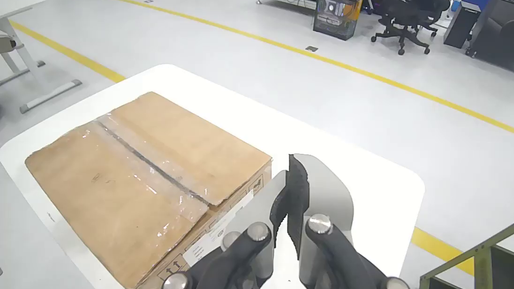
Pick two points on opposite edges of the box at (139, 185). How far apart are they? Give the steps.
True size ~ 23.6 cm
Endpoints: (80, 239), (210, 123)
Apparent size = sqrt((210 - 80)**2 + (239 - 123)**2) = 174 px
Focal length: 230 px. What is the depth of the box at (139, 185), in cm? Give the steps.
Depth = focal length * true size / apparent size = 230 * 23.6 / 174 = 31.2 cm
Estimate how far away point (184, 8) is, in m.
3.007
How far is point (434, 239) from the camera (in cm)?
112.5
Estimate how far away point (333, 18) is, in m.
2.575
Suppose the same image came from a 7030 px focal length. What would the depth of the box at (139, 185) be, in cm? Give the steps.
Depth = focal length * true size / apparent size = 7030 * 23.6 / 174 = 953.5 cm
